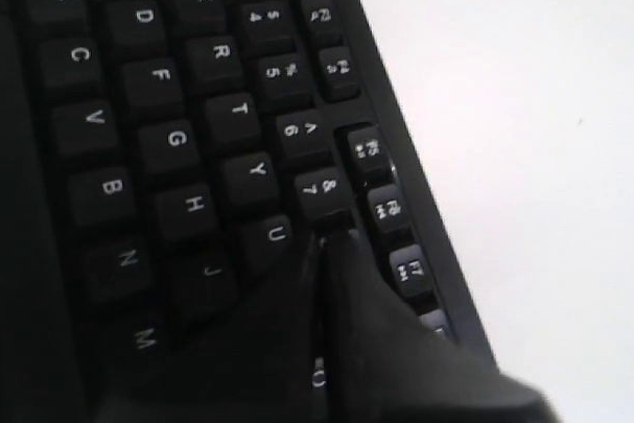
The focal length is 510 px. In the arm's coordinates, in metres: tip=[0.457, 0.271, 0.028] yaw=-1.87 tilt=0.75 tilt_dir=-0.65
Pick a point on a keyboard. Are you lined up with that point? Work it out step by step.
Keyboard: pixel (191, 110)
Where the gripper would land if lowered vertically: (293, 300)
Offset right in the image ≈ -0.032 m
Offset up in the image ≈ 0.052 m
Image right, in the arm's axes = (cos(yaw), sin(yaw)) = (cos(-1.87), sin(-1.87)) = (-0.295, -0.956)
Image up, in the arm's axes = (-sin(yaw), cos(yaw)) = (0.956, -0.295)
Move = offset right × image right + offset up × image up = -0.032 × (-0.295, -0.956) + 0.052 × (0.956, -0.295) = (0.059, 0.015) m
New position = tip + move = (0.457, 0.271) + (0.059, 0.015) = (0.516, 0.286) m
Length of the move = √(0.059² + 0.015²) = 0.061 m
Lined up (within 0.02 m)? 0.061 ≥ 0.02, so no
